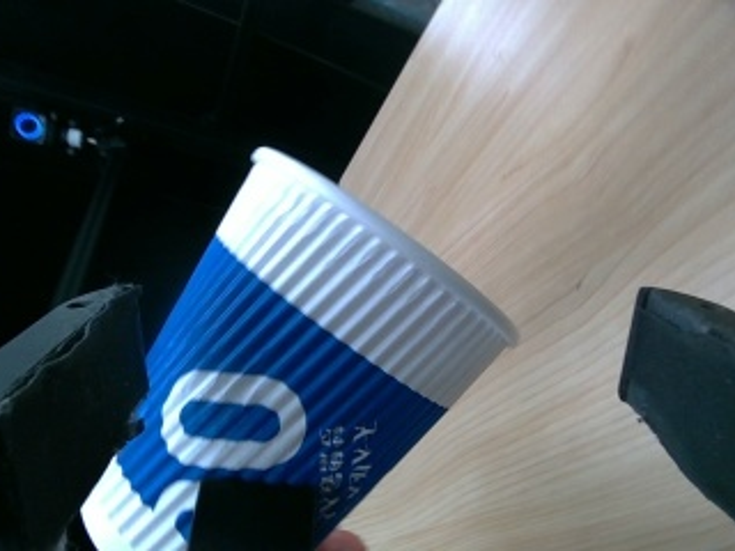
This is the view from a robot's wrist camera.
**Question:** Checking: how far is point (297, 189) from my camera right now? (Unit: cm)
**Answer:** From the viewpoint of this photo, point (297, 189) is 8.3 centimetres away.

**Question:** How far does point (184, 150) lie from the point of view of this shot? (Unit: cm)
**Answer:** From the viewpoint of this photo, point (184, 150) is 135.2 centimetres away.

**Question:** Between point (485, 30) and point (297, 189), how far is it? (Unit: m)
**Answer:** The direct distance between point (297, 189) and point (485, 30) works out to 0.357 metres.

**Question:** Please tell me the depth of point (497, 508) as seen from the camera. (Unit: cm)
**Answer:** Point (497, 508) appears at a camera distance of 26.1 centimetres.

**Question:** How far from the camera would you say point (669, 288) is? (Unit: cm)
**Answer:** From the lens, point (669, 288) is about 20.0 centimetres away.

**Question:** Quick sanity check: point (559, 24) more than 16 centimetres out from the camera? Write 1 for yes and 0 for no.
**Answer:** 1

